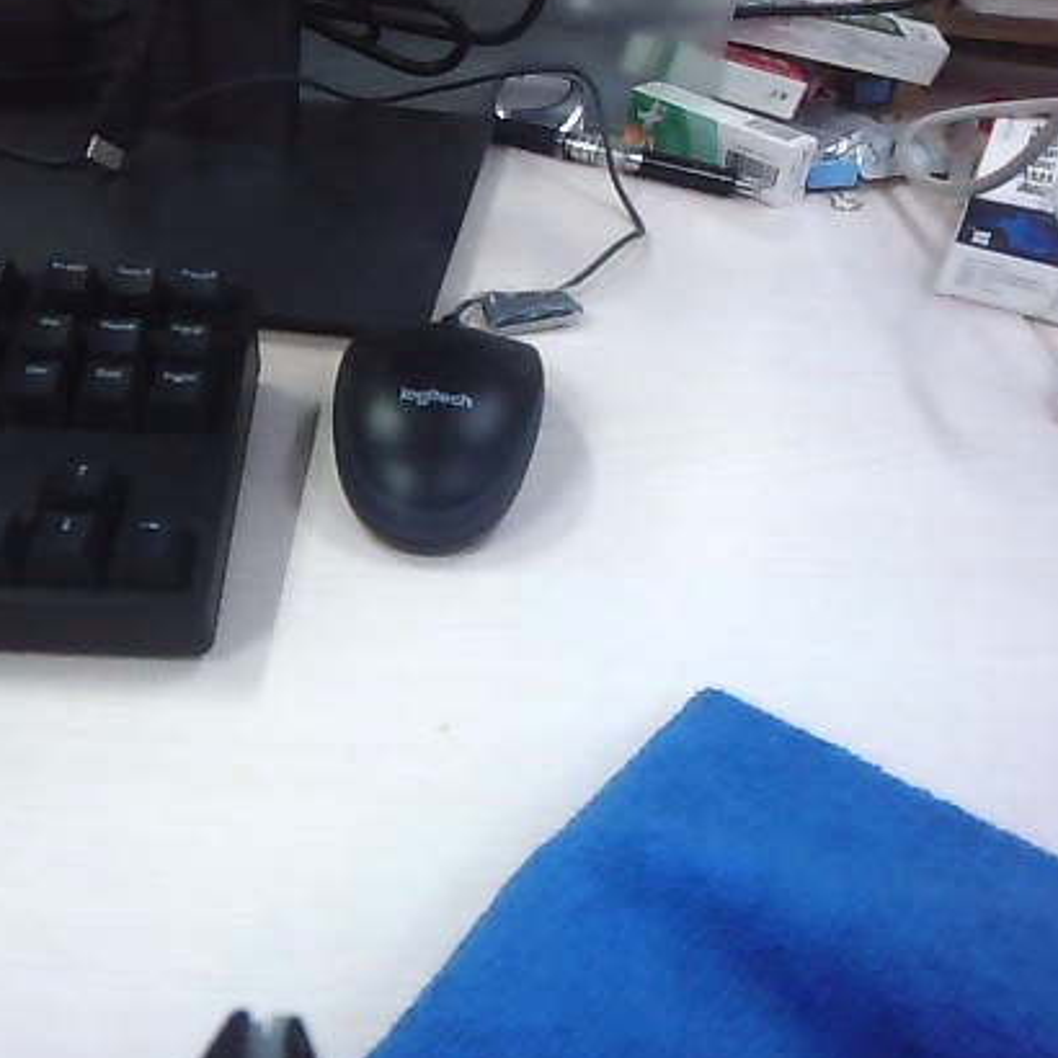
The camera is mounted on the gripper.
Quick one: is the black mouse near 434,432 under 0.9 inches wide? no
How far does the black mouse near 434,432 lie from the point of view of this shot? The black mouse near 434,432 lies at roughly 12.5 inches from the camera.
